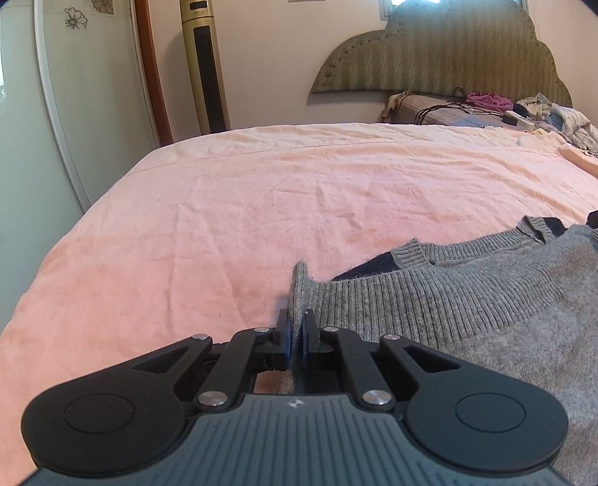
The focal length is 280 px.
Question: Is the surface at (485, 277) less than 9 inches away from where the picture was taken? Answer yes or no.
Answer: yes

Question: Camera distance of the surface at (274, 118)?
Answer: 50.3 inches

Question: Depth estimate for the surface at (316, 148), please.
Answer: 16.2 inches

